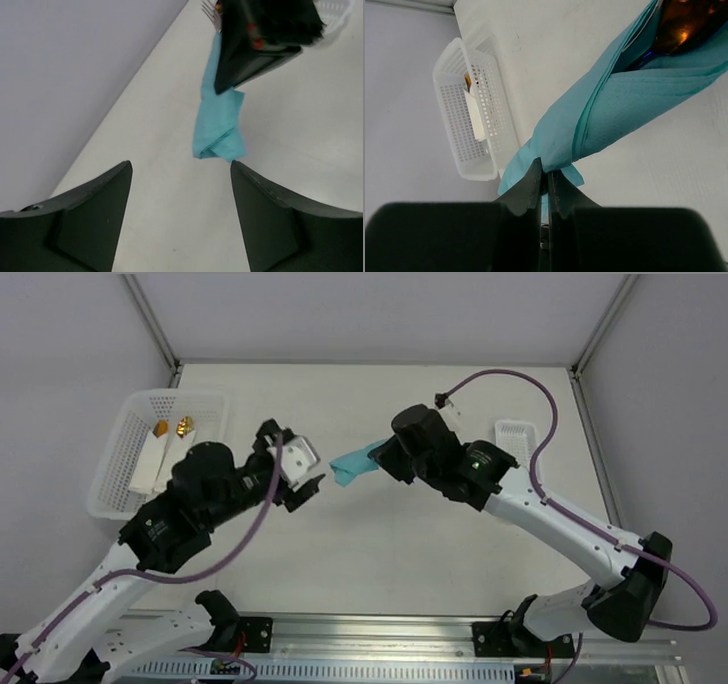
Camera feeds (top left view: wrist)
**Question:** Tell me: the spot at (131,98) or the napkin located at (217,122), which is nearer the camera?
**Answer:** I'd say the napkin located at (217,122).

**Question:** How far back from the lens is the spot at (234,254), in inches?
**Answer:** 16.2 in or so.

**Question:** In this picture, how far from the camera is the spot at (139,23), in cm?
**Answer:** That's 67.5 cm.

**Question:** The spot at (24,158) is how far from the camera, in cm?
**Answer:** Somewhere near 60.7 cm.

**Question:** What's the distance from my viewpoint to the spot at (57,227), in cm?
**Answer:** That's 6.4 cm.

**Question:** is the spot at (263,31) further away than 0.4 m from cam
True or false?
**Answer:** False

